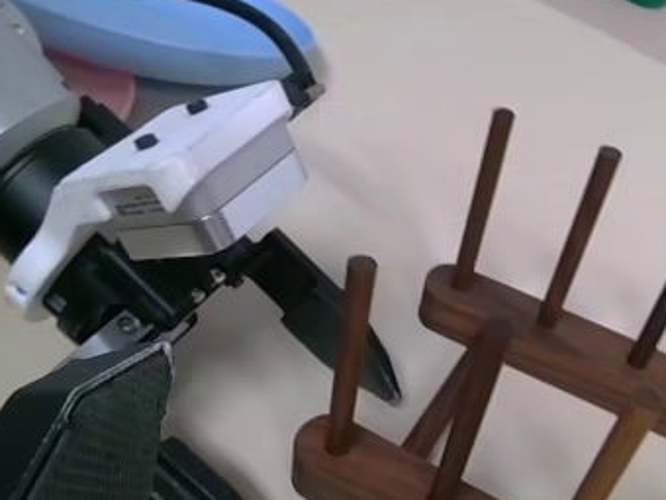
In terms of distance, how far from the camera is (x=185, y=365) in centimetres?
28.3

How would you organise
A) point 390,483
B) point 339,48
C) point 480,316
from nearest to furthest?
point 390,483
point 480,316
point 339,48

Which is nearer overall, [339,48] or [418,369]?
[418,369]

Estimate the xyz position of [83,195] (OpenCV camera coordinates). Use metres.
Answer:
(-0.059, -0.013, 0.188)

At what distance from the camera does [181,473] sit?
22.3 cm

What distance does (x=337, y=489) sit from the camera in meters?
0.233

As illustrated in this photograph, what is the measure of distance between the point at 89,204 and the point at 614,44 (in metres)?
0.456

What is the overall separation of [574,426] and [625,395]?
2.2cm

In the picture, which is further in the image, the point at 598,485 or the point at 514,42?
the point at 514,42

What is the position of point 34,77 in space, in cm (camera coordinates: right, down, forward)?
(-8.5, -4.9, 22.8)

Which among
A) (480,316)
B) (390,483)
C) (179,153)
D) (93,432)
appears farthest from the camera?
(480,316)

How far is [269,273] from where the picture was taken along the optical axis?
0.264 meters

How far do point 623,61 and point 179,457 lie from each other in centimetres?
42.4

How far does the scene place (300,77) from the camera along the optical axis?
0.250 metres

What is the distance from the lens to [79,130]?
0.773 ft

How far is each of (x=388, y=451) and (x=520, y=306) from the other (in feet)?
0.305

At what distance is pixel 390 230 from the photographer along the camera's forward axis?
1.171 feet

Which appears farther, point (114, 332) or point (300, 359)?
point (300, 359)

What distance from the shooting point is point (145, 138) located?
0.190m

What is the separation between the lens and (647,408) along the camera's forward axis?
0.542 feet

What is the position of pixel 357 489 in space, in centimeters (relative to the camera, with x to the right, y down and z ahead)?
(0.8, 7.3, 23.0)

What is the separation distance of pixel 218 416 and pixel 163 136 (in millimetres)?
117
